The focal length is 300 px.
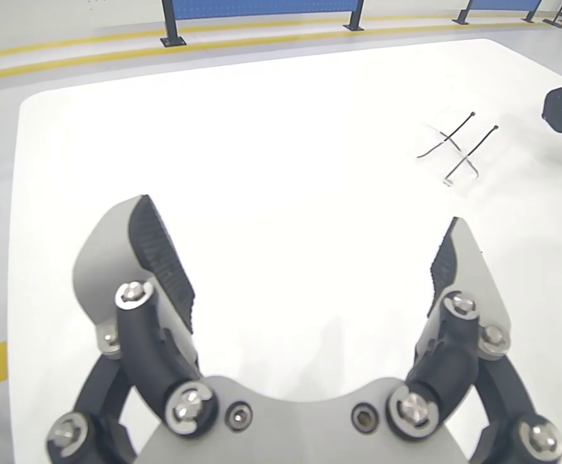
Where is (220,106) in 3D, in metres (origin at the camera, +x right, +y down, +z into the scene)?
(-0.083, -0.174, 0.410)

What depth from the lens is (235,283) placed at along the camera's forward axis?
25.3 cm

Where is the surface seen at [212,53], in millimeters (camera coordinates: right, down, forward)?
(-449, -1151, 1868)

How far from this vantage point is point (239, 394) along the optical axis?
6.9 centimetres

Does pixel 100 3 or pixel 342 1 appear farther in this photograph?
pixel 342 1

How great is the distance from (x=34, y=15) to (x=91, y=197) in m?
1.948

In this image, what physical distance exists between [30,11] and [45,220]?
1.953 m

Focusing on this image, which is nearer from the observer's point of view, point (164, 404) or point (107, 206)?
point (164, 404)

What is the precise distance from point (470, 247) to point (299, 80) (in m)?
0.447

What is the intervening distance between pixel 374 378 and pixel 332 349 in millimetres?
34

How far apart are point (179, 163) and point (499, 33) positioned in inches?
149.14

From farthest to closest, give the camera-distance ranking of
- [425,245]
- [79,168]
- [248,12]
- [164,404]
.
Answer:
[248,12] → [79,168] → [425,245] → [164,404]

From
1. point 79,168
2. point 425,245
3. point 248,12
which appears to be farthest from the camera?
point 248,12

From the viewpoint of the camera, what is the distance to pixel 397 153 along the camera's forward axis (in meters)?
0.371

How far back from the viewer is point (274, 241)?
280mm

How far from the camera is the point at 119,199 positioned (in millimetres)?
295

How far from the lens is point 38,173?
31.2 cm

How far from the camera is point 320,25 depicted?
2.228 m

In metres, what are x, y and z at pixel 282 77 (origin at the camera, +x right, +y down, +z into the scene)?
(0.003, -0.252, 0.474)

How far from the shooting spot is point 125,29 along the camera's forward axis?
1713 mm

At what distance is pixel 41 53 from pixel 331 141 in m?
2.059

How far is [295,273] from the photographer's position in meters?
0.262

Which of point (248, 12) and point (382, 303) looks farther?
point (248, 12)
